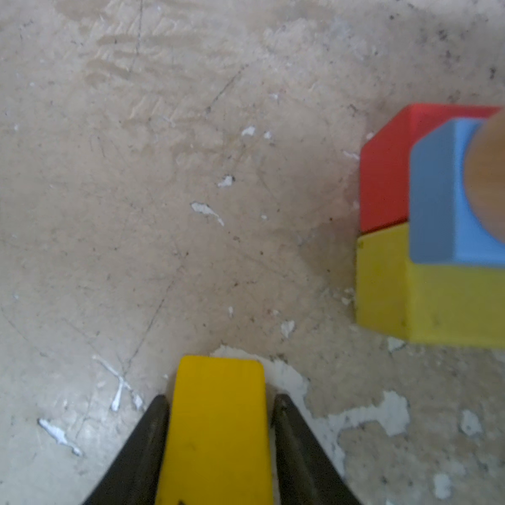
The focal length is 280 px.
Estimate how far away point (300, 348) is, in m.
0.10
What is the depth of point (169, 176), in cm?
10.6
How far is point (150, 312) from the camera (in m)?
0.10
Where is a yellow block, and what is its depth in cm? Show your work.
Location: (215, 469)
Edge pixels: (168, 430), (267, 430)
Apparent size = 267 - 168 = 99 px
Real size ≈ 2.9 cm
Depth = focal length * real size / apparent size = 280 * 2.9 / 99 = 8.2 cm
